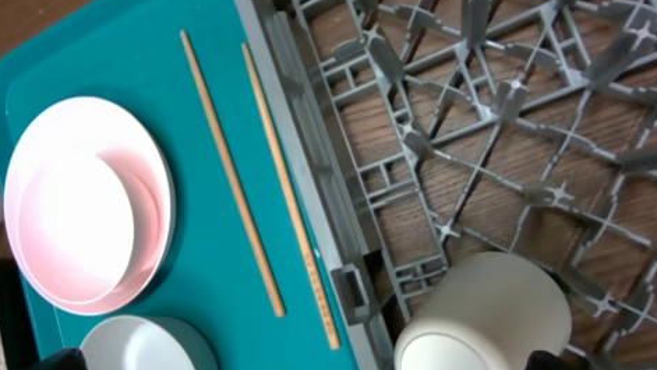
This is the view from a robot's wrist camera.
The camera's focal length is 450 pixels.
(1) depth of pixel (321, 84)
Roughly is fine.
Solution: around 31 cm
(2) How much depth separates pixel (541, 334) from pixel (553, 217)? Roughly is fine.
Solution: around 8 cm
(3) Is it pixel (398, 277) or pixel (2, 239) that's closer to the camera?
Solution: pixel (398, 277)
(4) Based on this photo, what's the distance between pixel (437, 84) and pixel (321, 84)? Roughly is fine.
Solution: around 8 cm
(5) Tell me the distance between the camera and pixel (437, 84). Roughly is fine.
Solution: around 29 cm
(6) Tell me the distance between pixel (412, 360) and pixel (541, 334). Roughly is fine.
Solution: around 6 cm
(7) i need the depth for pixel (412, 360)
Roughly is fine.
Solution: around 21 cm
